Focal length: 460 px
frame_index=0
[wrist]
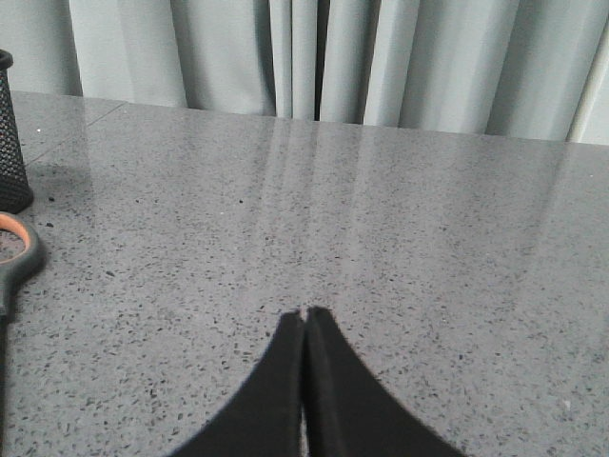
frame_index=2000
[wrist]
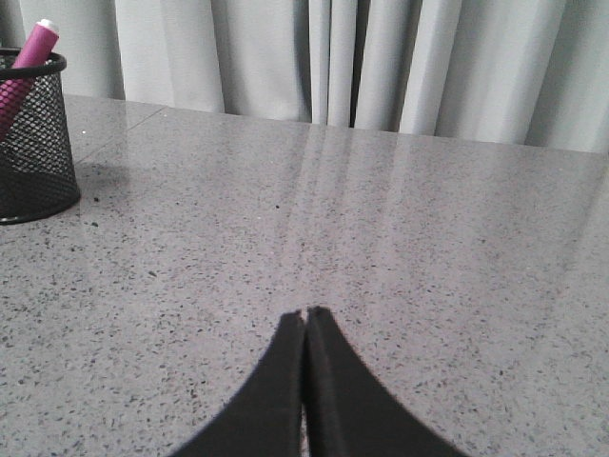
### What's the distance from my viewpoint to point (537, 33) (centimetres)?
54.3 cm.

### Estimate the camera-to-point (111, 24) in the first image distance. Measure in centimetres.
It's roughly 55.2 cm from the lens.

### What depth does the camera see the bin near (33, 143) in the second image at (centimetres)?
29.8 cm.

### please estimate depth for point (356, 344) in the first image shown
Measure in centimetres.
About 23.2 cm from the camera.

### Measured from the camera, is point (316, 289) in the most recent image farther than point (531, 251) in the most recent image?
nope

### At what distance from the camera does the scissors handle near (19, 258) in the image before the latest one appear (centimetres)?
About 25.2 cm.

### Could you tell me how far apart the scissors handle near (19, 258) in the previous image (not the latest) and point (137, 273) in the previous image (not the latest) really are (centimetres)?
I get 6.0 cm.

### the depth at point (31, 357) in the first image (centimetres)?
Close to 20.7 cm.

